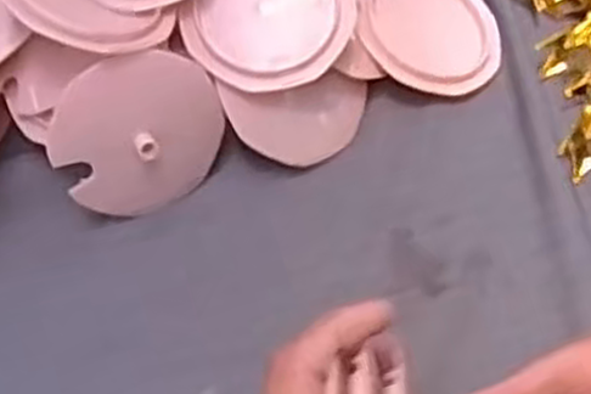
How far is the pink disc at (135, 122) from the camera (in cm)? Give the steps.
Edges: (45, 133), (224, 132)
Actual size ≈ 7.7 cm
Size in pixels = √((224 - 45)² + (133 - 132)²) = 179 px
Focal length ≈ 960 px
Distance = focal length · actual size / size in pixels = 960 · 7.7 / 179 = 41.3 cm
